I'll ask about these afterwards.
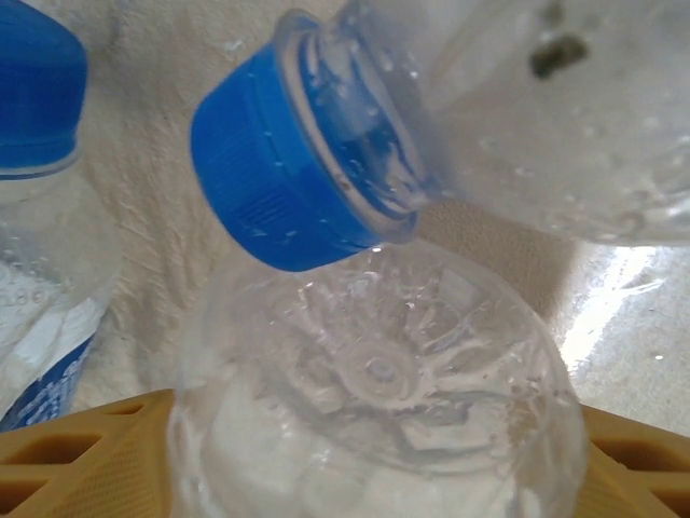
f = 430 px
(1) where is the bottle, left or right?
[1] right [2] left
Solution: 2
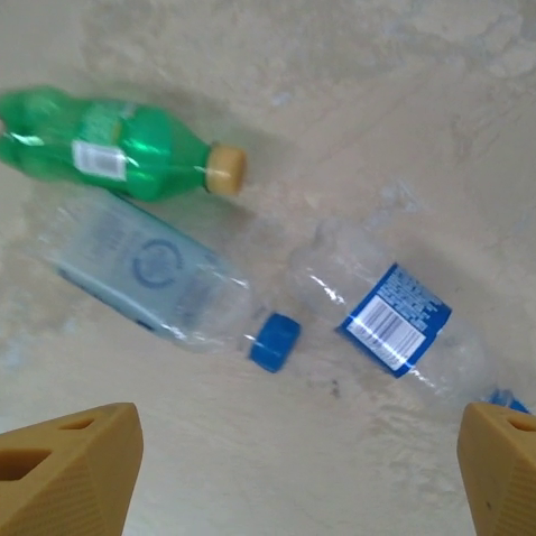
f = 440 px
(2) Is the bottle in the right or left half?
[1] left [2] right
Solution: 1
